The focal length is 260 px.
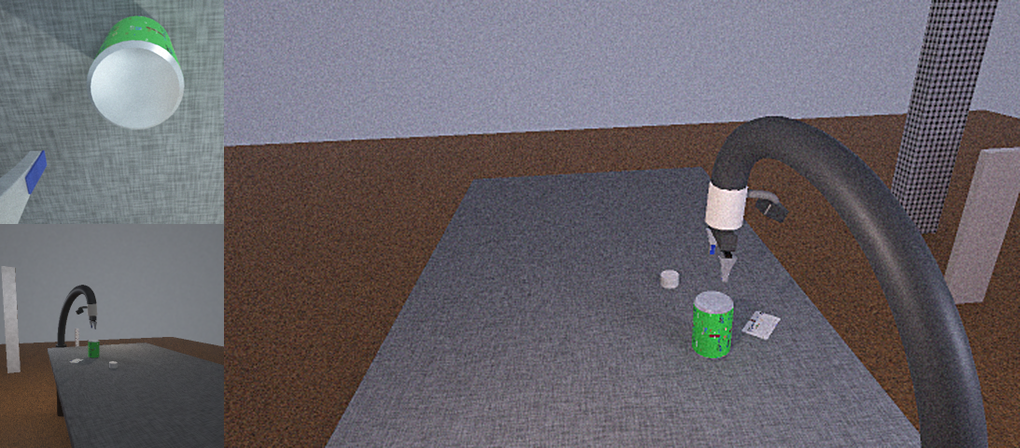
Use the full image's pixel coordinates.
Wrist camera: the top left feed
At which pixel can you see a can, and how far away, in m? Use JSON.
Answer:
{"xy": [135, 75], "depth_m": 0.184}

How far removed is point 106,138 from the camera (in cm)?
35.1

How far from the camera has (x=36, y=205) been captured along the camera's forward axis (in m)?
0.428

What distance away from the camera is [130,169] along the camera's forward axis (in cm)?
37.5

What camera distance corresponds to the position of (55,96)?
32.7 cm

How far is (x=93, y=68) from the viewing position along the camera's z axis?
7.35 inches

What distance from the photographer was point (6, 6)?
27.9 cm

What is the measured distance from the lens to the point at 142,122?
0.666ft
